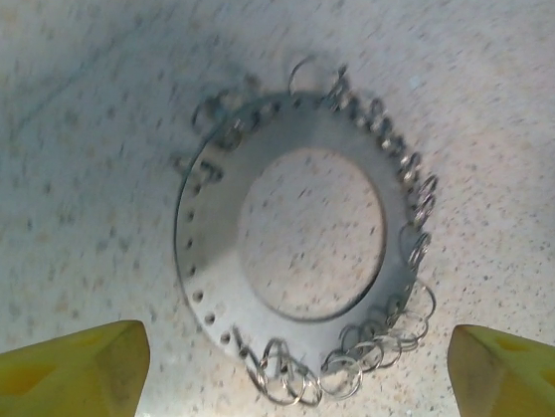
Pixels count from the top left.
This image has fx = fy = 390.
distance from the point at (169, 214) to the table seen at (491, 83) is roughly 0.239 m
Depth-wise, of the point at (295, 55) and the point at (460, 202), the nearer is the point at (295, 55).
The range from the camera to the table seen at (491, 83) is 0.264 m.
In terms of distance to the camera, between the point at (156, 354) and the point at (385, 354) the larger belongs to the point at (385, 354).
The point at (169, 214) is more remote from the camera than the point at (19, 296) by 0.024 m.
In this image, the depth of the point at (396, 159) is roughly 0.220 m.
